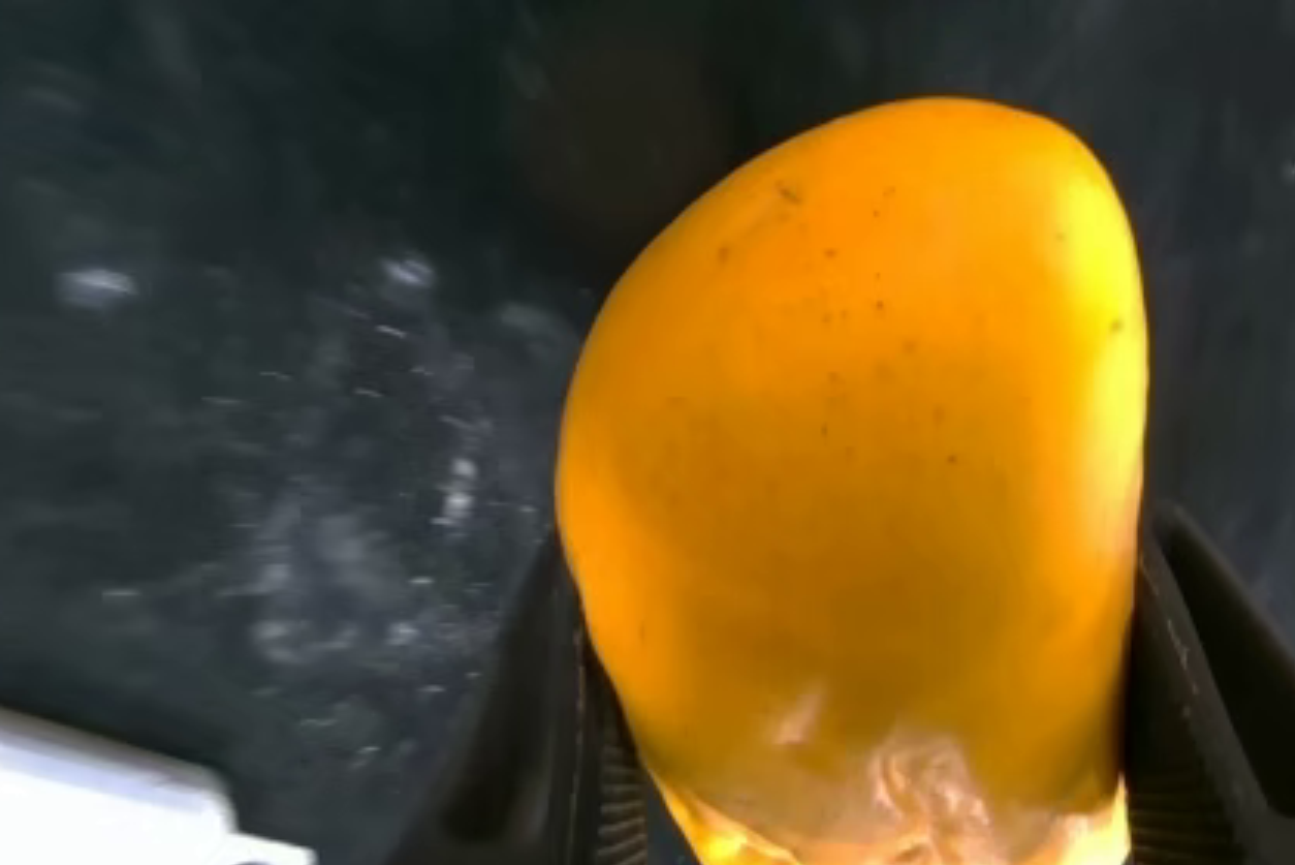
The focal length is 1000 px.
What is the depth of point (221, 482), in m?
0.14
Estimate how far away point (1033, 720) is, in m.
0.09
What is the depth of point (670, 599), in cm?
8.3
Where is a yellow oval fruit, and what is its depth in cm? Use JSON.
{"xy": [847, 469], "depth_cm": 7.7}
